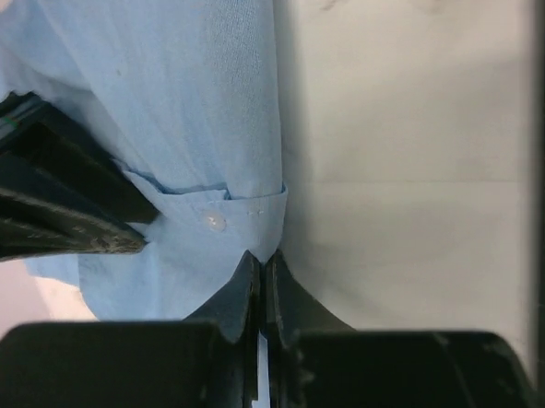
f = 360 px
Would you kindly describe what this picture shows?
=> A close-up view shows dark gripper jaws at a piece of light blue buttoned cloth, with another black object at the left and a pale surface behind.
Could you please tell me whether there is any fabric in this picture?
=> Yes, there is.
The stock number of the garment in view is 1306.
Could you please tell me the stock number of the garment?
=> 1306
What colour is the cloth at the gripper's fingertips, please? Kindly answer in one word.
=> Blue
what is distance of the shirt located at 181,99 to the camera
In m, please. A rough figure will do. Leave out the unit.
=> 0.16
